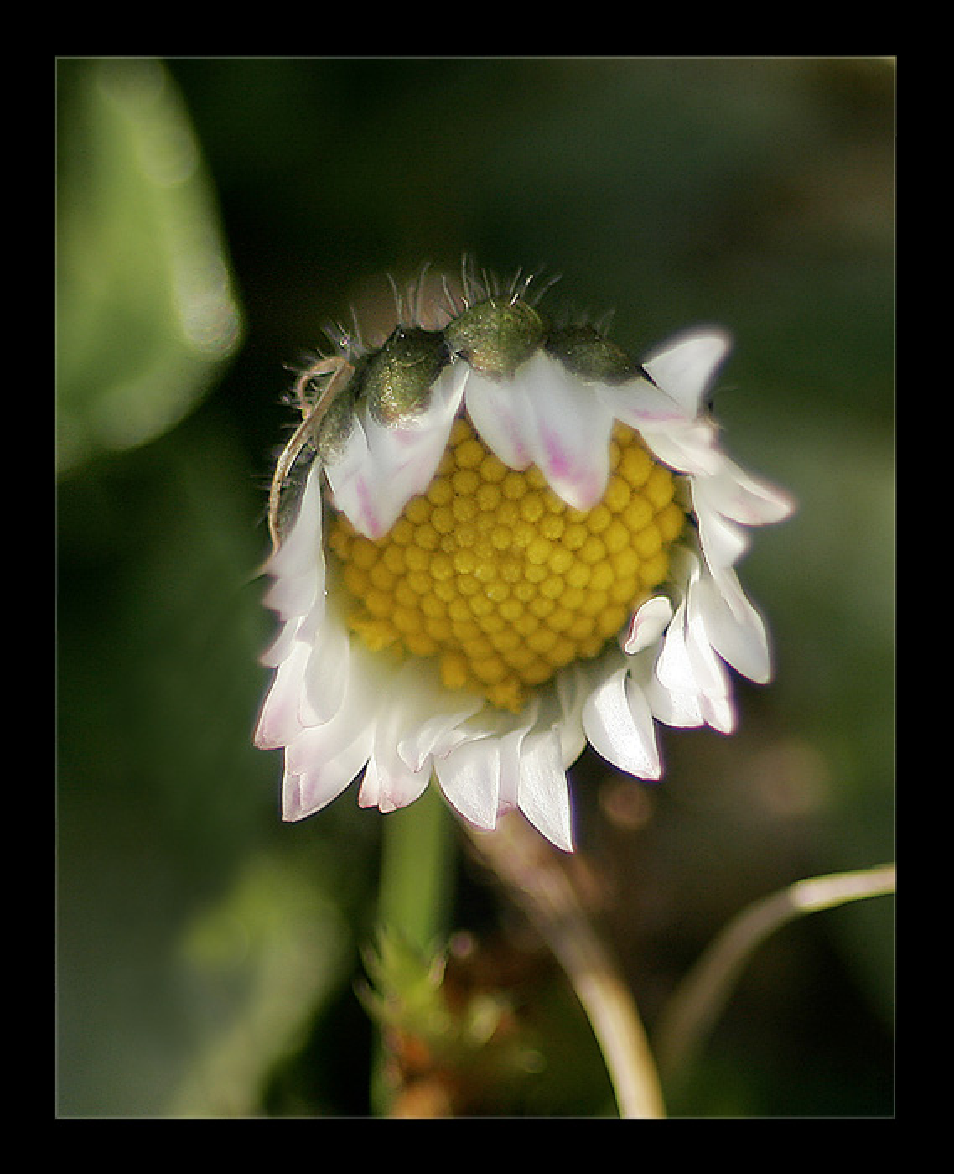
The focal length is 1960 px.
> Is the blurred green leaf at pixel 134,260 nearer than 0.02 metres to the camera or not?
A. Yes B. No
B.
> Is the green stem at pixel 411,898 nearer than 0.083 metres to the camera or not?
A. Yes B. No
A.
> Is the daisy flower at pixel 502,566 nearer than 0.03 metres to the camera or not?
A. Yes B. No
B.
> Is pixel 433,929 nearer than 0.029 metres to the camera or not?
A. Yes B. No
B.
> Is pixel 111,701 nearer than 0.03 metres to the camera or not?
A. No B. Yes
A.
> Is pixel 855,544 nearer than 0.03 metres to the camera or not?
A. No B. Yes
A.
